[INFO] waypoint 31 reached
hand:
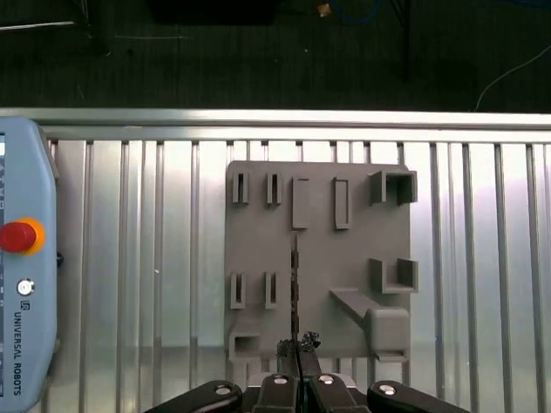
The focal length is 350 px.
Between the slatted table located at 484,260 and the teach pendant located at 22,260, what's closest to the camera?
the teach pendant

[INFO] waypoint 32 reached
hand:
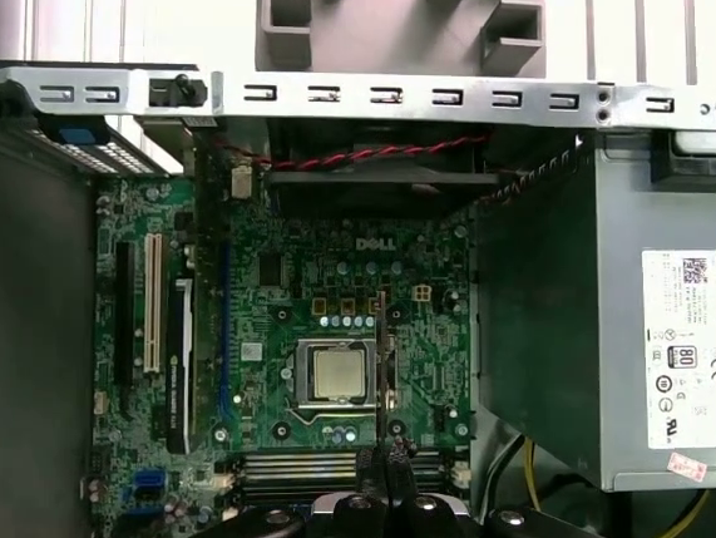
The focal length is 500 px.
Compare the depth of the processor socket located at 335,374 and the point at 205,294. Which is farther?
the processor socket located at 335,374

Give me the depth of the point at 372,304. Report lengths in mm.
324 millimetres

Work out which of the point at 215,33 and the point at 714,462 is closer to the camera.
the point at 714,462

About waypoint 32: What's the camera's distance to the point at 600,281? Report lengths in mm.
196 millimetres

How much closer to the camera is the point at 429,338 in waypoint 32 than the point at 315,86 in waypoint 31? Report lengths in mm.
879 millimetres

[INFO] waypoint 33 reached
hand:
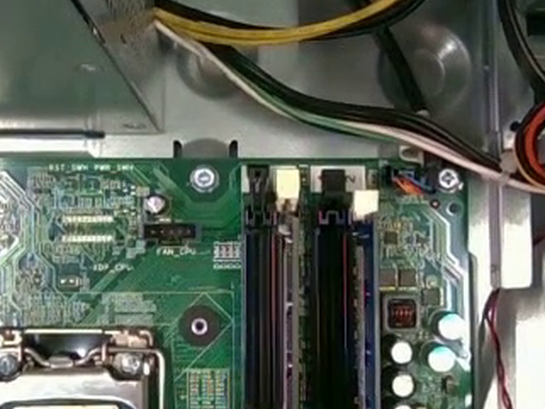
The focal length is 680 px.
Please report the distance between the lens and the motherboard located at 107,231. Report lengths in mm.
199 millimetres

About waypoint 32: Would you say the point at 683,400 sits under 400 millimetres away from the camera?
yes

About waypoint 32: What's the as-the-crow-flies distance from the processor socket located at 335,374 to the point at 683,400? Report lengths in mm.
191 millimetres

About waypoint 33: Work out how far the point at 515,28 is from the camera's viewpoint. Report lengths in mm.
149 millimetres

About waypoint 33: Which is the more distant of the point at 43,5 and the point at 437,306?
the point at 437,306

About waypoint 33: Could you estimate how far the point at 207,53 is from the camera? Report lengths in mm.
194 millimetres

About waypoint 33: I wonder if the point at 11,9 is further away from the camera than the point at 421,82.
no

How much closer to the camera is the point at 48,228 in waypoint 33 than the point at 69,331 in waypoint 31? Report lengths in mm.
171 millimetres

